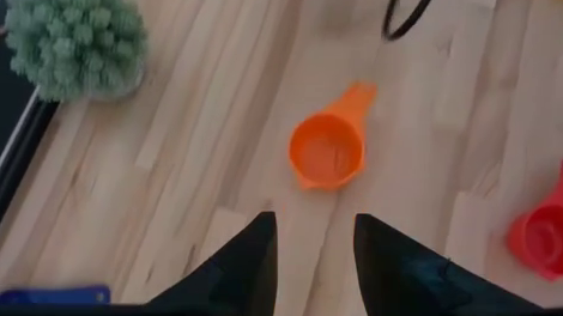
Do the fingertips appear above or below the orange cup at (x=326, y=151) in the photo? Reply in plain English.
The fingertips appear below the orange cup at (x=326, y=151) in the photo.
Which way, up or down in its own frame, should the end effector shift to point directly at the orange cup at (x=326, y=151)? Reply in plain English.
To aim directly at the orange cup at (x=326, y=151), the end effector must shift, in its own frame, down.
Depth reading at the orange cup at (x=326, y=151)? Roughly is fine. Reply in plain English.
Along the camera's viewing axis, the orange cup at (x=326, y=151) is 19 in out.
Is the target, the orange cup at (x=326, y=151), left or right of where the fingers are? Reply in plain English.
Relative to the gripper, the orange cup at (x=326, y=151) is on the right.
